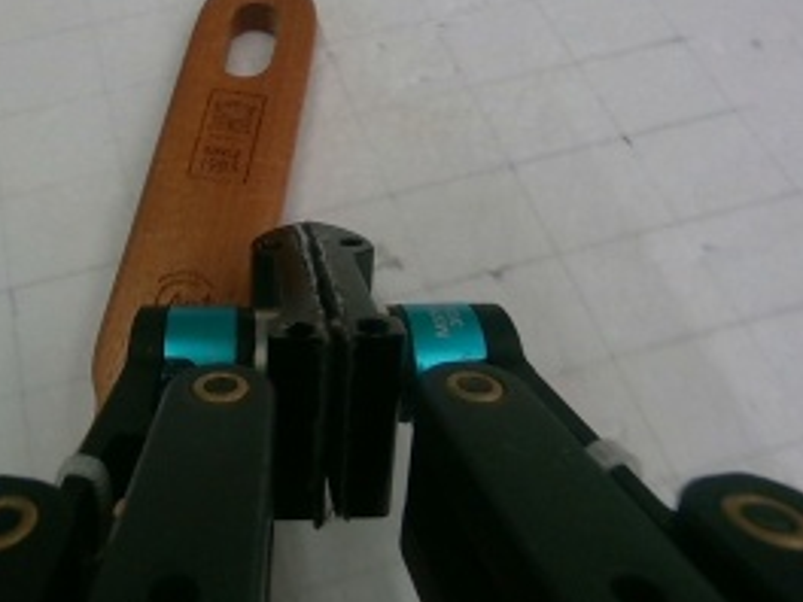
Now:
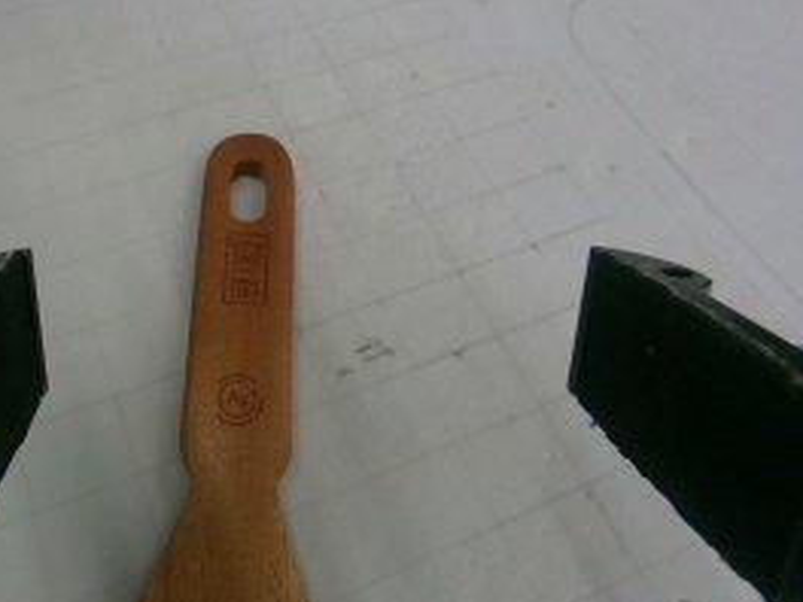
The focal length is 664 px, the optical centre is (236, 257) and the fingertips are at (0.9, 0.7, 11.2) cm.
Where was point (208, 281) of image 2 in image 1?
[173, 147]
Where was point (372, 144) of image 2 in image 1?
out of view
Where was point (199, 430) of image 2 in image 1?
[121, 340]
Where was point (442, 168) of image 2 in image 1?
[503, 32]
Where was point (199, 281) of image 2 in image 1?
[161, 147]
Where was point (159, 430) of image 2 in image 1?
[66, 339]
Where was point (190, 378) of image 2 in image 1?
[123, 271]
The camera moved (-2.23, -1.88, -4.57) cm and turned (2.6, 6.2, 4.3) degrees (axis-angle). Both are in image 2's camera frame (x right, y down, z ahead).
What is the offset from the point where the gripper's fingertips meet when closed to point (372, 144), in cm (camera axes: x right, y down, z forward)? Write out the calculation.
Same point in image 1: out of view, so can't triangulate
Estimated depth ≈ 19.5 cm
Right of the camera = (x - centre x) × depth / focal length = (372 - 236) × 19.5 / 664 = 4.0 cm
Down from the camera = (y - centre y) × depth / focal length = (144 - 257) × 19.5 / 664 = -3.3 cm
Offset = (right, down, depth) - fingertips = (4.0, -3.3, 19.5) - (0.9, 0.7, 11.2) = (3.1, -4.0, 8.3) cm
Is that point where the fingertips would close? no
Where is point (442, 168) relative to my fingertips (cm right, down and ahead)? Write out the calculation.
Same point in image 1: (503, 32)
Lens distortion: small
With the camera's turn undone = (503, 32) rotated by (-2.6, -6.2, -4.3) degrees = (404, 57)
Parallax in y = 57 - 168 = -111 px
Pixels from centre = 57 - 257 = -200 px
Depth = (focal length × move down - pixels from centre × move ahead) / parallax = (664 × (-1.88) - (-200) × (-4.57)) / (-111) = (-1248.32 - 914) / (-111) = -2162.32 / (-111) = 19.5 cm
Right of the camera = (x - centre x) × depth / focal length = (442 - 236) × 19.5 / 664 = 6.0 cm
Down from the camera = (y - centre y) × depth / focal length = (168 - 257) × 19.5 / 664 = -2.6 cm
Offset = (right, down, depth) - fingertips = (6.0, -2.6, 19.5) - (0.9, 0.7, 11.2) = (5.1, -3.3, 8.3) cm
Is that point where the fingertips would close? no
